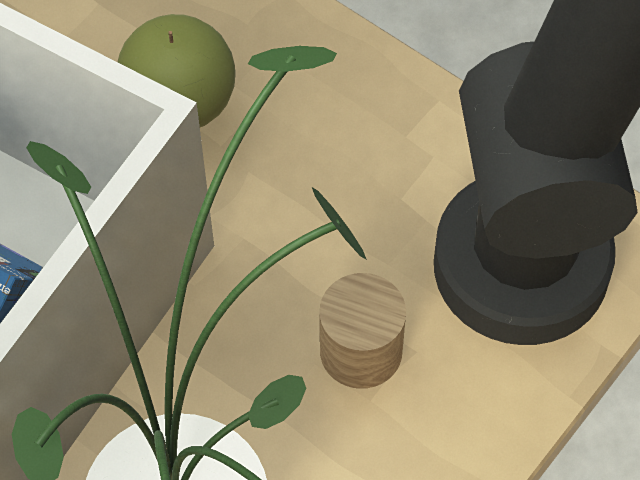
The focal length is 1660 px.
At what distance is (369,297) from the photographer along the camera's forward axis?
3.330 ft

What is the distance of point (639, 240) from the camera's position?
109.8cm

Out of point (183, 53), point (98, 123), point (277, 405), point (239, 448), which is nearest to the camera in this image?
point (277, 405)

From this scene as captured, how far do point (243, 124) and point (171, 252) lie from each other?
0.330 meters

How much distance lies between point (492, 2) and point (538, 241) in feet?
4.497

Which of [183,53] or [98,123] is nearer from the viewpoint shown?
[98,123]

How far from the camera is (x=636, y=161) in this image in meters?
2.158

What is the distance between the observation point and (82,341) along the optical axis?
96.3 cm

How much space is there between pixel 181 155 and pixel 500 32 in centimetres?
135.3

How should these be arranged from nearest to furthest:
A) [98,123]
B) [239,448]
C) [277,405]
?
1. [277,405]
2. [239,448]
3. [98,123]

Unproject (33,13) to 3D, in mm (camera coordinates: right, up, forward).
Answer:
(-205, 162, 1189)

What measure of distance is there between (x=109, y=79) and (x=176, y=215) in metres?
0.098

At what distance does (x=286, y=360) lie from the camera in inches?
41.60

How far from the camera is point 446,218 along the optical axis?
106.6 centimetres

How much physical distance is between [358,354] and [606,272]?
17.0 cm

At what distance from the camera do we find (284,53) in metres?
0.720

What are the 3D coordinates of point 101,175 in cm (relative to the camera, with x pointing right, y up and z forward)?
(-14.0, 4.1, 107.0)

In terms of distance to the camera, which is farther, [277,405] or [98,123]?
[98,123]

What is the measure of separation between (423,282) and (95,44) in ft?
0.968

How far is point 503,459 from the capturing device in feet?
3.359

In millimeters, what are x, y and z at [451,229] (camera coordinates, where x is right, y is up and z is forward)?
(84, 7, 1062)

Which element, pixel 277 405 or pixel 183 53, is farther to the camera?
pixel 183 53

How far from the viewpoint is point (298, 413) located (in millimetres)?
1039
